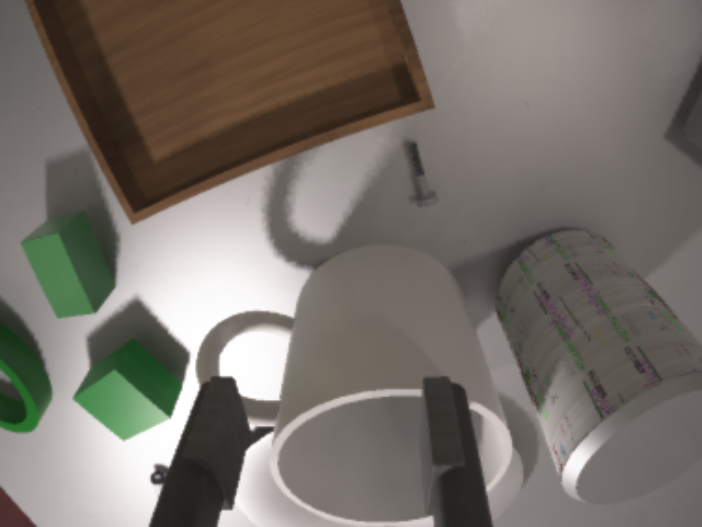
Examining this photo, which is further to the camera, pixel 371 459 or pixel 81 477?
pixel 81 477

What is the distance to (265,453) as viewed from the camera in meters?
0.265

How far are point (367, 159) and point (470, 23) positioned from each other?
0.072 meters

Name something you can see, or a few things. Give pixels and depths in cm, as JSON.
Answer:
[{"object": "mug", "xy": [358, 352], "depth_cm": 14.1}, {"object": "can", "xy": [607, 369], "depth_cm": 12.3}, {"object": "tray", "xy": [226, 25], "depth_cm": 15.3}, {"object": "bolt", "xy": [421, 179], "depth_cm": 18.2}, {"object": "block", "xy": [69, 265], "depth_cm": 18.1}]

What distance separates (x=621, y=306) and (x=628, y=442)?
0.050 m

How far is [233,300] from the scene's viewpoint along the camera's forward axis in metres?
0.221

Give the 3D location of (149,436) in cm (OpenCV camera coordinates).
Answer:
(-14.8, 12.3, 28.1)

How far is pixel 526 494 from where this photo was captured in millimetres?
318

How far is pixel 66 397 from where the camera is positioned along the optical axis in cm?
26.5

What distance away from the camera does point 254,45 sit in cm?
15.8

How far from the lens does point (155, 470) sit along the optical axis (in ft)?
0.996

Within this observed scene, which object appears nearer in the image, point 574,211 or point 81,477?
point 574,211

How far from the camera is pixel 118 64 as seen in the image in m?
0.158

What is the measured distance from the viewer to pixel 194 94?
0.547 feet

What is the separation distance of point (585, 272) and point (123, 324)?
239 mm

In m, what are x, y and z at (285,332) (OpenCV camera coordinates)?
(-0.030, 0.031, 0.196)

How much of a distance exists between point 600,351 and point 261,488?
0.849 ft
